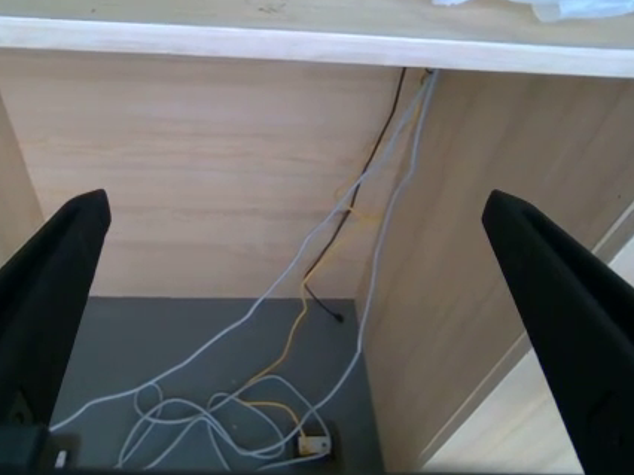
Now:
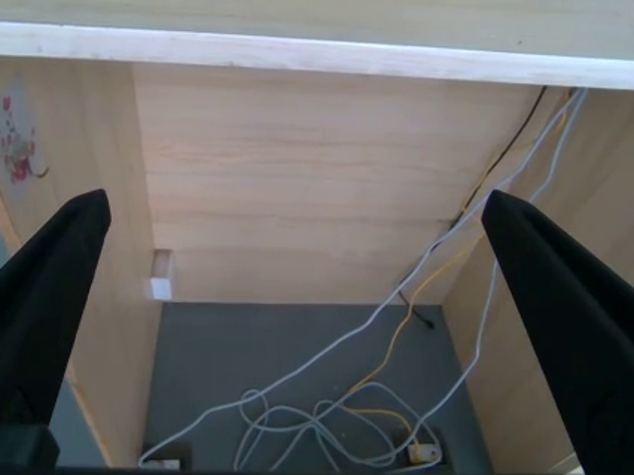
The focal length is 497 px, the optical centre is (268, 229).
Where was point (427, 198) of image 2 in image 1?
[313, 190]
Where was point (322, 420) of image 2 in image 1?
[214, 413]
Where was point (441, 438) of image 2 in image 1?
[334, 431]
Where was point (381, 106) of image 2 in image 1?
[242, 97]
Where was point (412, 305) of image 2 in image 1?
[324, 300]
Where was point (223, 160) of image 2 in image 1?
[99, 152]
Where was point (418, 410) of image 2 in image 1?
[312, 402]
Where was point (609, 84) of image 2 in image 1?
[116, 42]
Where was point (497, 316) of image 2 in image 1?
[388, 308]
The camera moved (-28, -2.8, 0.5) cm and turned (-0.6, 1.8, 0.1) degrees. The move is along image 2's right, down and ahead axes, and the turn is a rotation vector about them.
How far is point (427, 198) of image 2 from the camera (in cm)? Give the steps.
Same point in image 1: (313, 190)
Lens distortion: small
With the camera's turn undone = (313, 190) rotated by (0.6, -1.8, -0.1) degrees = (297, 185)
Shift in x = 297 − 427 = -130 px
Pixels from centre = 297 − 268 = 29 px
Depth = (focal length × move right − pixels from centre × move ahead) ÷ shift = (497 × (-28) − 29 × 0.5) ÷ (-130) = (-13916 − 14.5) ÷ (-130) = -13930.5 ÷ (-130) = 107.2 cm
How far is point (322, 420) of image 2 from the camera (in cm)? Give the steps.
Same point in image 1: (214, 413)
Lens distortion: small
With the camera's turn undone = (214, 413) rotated by (0.6, -1.8, -0.1) degrees = (199, 408)
Shift in x = 199 − 322 = -123 px
Pixels from centre = 199 − 268 = -69 px
Depth = (focal length × move right − pixels from centre × move ahead) ÷ shift = (497 × (-28) − (-69) × 0.5) ÷ (-123) = (-13916 − (-34.5)) ÷ (-123) = -13881.5 ÷ (-123) = 112.9 cm
